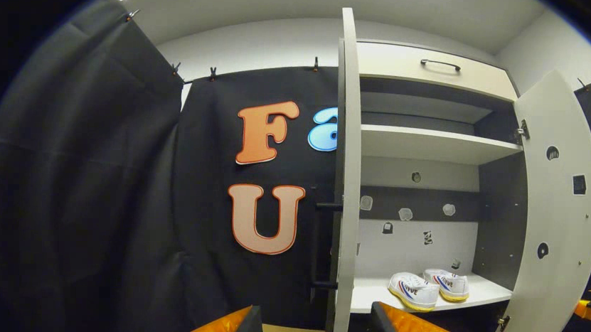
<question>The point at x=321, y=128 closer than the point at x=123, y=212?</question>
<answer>No.</answer>
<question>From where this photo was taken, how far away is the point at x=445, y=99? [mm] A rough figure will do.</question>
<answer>563 mm.</answer>
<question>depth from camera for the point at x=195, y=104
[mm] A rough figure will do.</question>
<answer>1151 mm.</answer>
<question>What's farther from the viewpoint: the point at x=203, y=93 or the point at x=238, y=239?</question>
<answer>The point at x=203, y=93.</answer>
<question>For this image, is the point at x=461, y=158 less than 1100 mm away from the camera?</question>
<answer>Yes.</answer>
